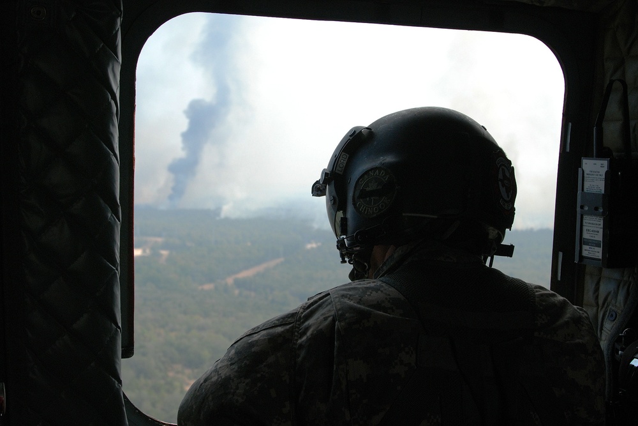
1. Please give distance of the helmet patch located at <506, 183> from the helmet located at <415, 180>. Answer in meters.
0.147 meters.
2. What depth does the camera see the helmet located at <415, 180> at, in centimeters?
108.1 centimeters.
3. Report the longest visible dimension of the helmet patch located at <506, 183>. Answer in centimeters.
7.8 centimeters.
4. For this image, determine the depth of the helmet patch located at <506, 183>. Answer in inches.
44.3 inches.
